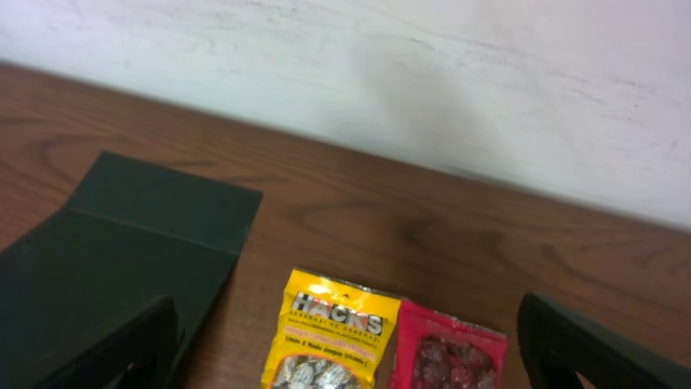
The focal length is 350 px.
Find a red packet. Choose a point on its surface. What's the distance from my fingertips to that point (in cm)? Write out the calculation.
Where the fingertips would meet: pixel (341, 321), depth ≈ 9.5 cm
Red packet: pixel (449, 351), depth ≈ 32.3 cm
Forward = object depth - fingertip depth = 32.3 - 9.5 = 22.8 cm
Right of the fingertips ≈ 10.0 cm
Down from the fingertips ≈ 11.2 cm
Straight-line distance = sqrt(forward^2 + right^2 + down^2) = sqrt(22.8^2 + 10.0^2 + 11.2^2) = 27.3 cm
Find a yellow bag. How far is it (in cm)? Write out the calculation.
Location: (337, 318)
Edge pixels: (278, 328), (381, 355)
Size in the image = sqrt((381 - 278)^2 + (355 - 328)^2) = 106 px
Physical size ≈ 9.9 cm
Distance = focal length * physical size / size in the image = 350 * 9.9 / 106 = 32.7 cm
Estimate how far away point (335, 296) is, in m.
0.347
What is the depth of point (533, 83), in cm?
35.4
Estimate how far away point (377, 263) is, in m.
0.384
